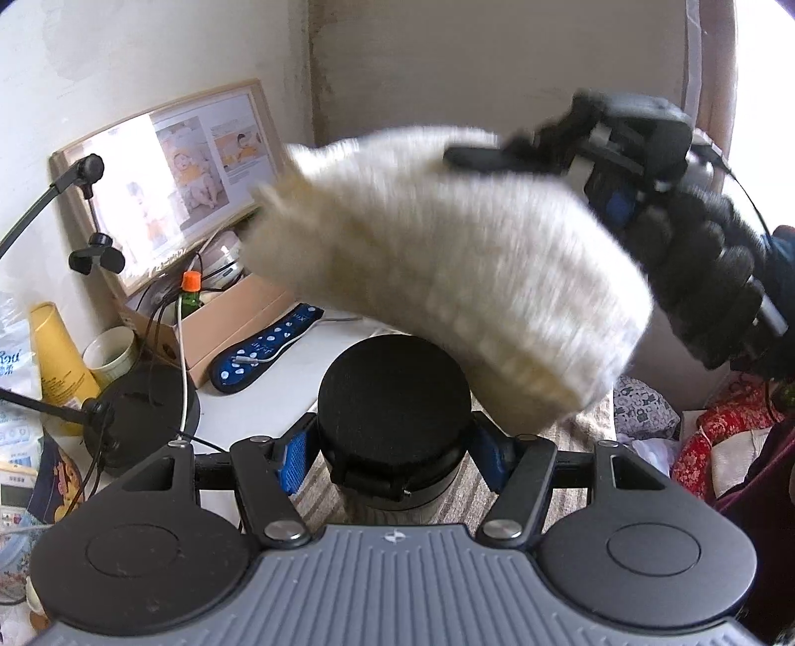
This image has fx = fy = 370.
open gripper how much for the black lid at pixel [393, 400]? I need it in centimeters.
The physical width of the black lid at pixel [393, 400] comes out to 4.8 cm.
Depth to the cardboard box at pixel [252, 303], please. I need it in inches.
The cardboard box at pixel [252, 303] is at a depth of 18.7 in.
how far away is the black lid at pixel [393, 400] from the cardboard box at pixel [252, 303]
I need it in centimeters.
Measured in 3D, the distance from the cardboard box at pixel [252, 303] to the black lid at pixel [393, 400] is 40.8 cm.
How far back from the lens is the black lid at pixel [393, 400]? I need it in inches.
The black lid at pixel [393, 400] sits 4.6 in from the camera.
